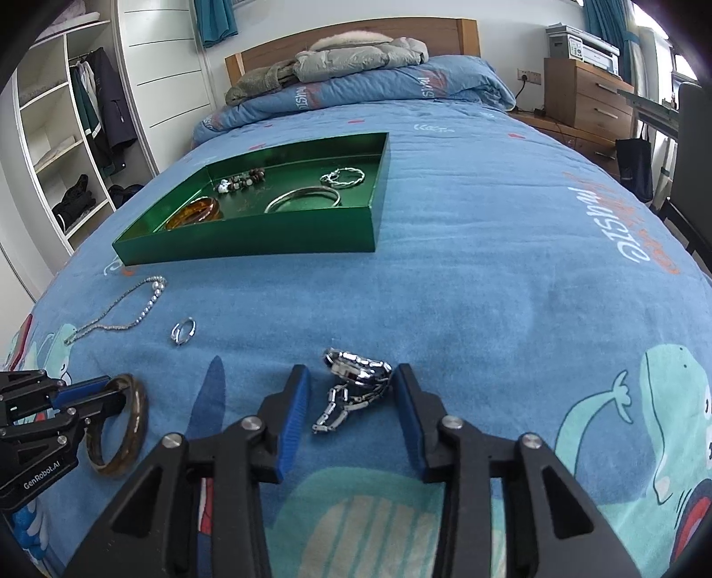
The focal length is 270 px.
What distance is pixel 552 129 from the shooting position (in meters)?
0.911

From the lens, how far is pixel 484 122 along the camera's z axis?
516 millimetres

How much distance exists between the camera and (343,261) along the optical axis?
17.6 cm

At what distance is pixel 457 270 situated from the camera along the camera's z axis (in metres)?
0.156

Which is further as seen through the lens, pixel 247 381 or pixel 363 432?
pixel 247 381

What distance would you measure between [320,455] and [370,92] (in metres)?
1.241

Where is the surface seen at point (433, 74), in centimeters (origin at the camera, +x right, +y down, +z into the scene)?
(34.3, -95.8, 82.6)

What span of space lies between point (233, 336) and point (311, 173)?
0.242 metres

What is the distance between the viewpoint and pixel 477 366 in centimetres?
11.3

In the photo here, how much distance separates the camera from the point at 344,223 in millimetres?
168

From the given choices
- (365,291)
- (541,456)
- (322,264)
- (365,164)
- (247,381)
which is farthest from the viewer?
(365,164)

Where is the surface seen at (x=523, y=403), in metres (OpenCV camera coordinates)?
(0.074, 0.045, 0.095)

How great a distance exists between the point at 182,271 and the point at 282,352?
0.461 feet

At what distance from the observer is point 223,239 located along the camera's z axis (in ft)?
0.628

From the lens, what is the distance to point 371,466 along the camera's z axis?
9.2 centimetres

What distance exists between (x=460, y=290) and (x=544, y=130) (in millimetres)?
1488

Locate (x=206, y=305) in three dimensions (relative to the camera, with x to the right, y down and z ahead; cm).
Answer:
(-9.8, 0.4, 16.6)

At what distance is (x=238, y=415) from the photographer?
0.365ft

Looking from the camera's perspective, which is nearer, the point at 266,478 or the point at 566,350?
the point at 266,478

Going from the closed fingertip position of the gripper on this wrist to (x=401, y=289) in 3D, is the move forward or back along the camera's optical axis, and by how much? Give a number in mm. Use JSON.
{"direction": "forward", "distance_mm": 23}

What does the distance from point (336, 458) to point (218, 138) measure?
1.376 meters

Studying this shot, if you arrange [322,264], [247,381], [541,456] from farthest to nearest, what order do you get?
1. [322,264]
2. [247,381]
3. [541,456]

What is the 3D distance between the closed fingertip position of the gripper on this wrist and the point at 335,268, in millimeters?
71

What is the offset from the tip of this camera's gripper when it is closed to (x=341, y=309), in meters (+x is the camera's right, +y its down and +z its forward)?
(-0.007, -0.031, 0.019)

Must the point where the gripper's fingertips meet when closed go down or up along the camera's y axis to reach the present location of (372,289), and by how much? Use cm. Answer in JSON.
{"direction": "up", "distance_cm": 4.2}

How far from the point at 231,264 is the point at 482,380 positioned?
0.606ft

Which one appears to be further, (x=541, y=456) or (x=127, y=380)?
(x=127, y=380)
